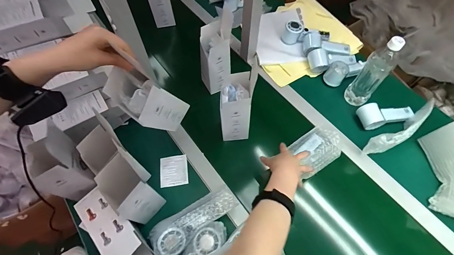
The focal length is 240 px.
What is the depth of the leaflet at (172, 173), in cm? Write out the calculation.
Edge pixels: (174, 155), (174, 186)
Actual span ≈ 8.0 cm
Span in pixels = 186 - 155 = 31 px
Depth = focal length × actual span / span in pixels = 240 × 8.0 / 31 = 61.9 cm
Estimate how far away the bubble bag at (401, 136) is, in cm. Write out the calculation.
Edge pixels: (362, 151), (434, 104)
Actual span ≈ 22.1 cm
Span in pixels = √((434 - 362)² + (151 - 104)²) = 86 px
Depth = focal length × actual span / span in pixels = 240 × 22.1 / 86 = 61.7 cm
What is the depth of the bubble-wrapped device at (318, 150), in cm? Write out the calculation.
Edge pixels: (335, 132), (302, 179)
Actual span ≈ 14.8 cm
Span in pixels = √((335 - 302)² + (179 - 132)²) = 57 px
Depth = focal length × actual span / span in pixels = 240 × 14.8 / 57 = 62.3 cm
